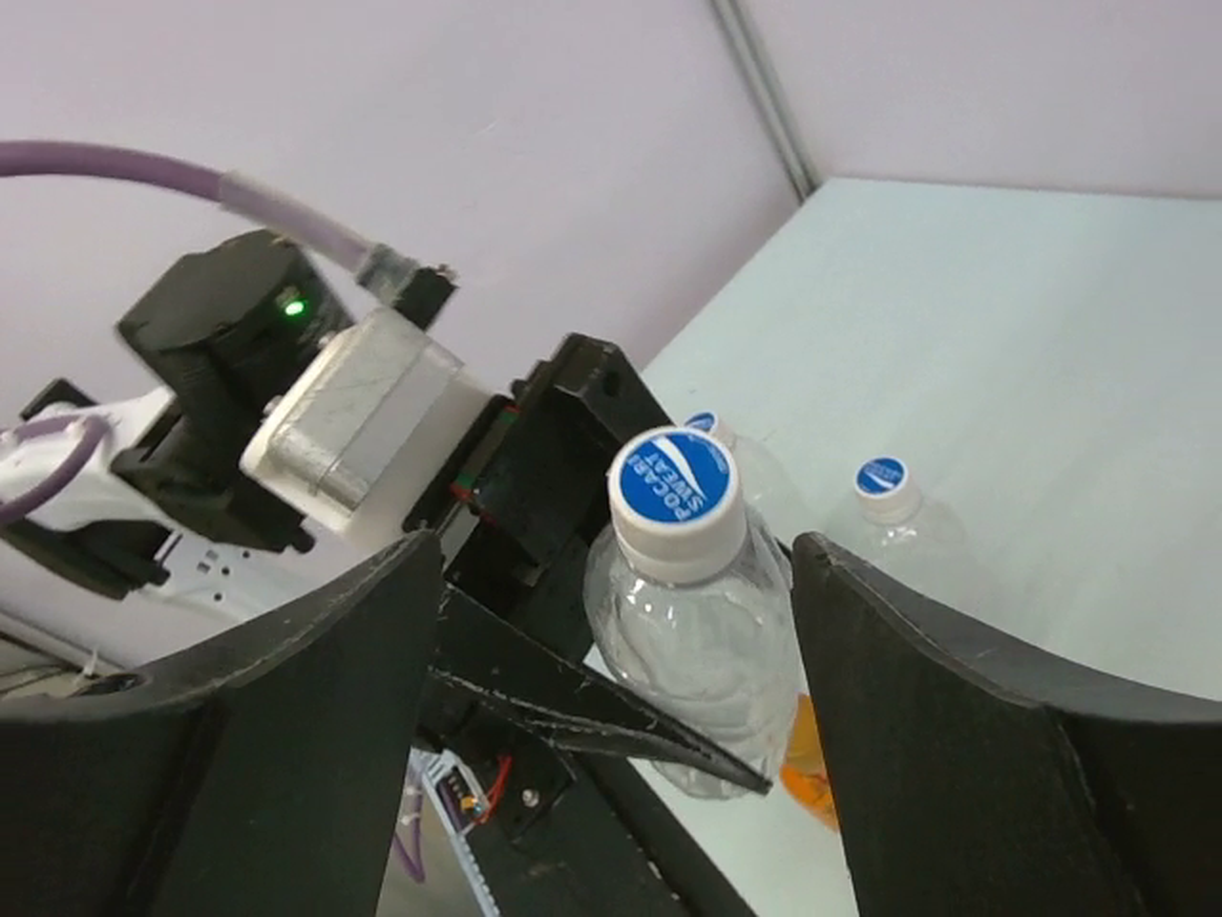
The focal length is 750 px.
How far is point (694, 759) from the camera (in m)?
0.22
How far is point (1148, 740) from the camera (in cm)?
4.9
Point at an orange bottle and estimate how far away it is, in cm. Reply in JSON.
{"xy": [804, 772], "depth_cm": 43.4}
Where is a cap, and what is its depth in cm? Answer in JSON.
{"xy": [673, 482], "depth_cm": 16.5}
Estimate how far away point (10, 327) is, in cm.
64.2
